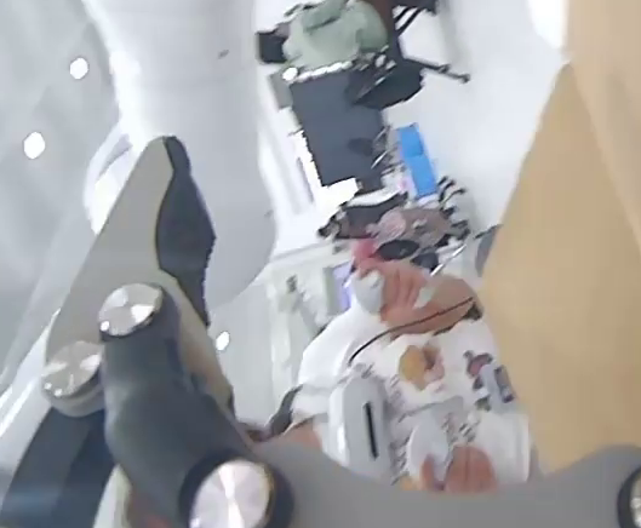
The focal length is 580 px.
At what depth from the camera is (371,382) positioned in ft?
3.144

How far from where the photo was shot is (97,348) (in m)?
0.095

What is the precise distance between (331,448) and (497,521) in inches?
36.56

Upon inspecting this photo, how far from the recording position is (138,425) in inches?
3.13

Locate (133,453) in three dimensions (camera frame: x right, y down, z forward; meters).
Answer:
(-0.020, 0.020, 0.078)

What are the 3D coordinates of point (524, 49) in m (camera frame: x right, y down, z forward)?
(0.853, -0.916, 2.358)

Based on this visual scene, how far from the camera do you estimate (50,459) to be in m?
0.092

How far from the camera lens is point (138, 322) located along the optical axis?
0.090m

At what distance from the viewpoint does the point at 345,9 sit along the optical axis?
10.150ft

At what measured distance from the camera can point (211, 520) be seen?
0.065 m

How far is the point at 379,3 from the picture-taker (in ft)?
10.118

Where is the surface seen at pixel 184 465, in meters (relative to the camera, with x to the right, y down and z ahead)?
(-0.014, 0.021, 0.075)

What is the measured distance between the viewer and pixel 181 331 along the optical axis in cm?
9.2
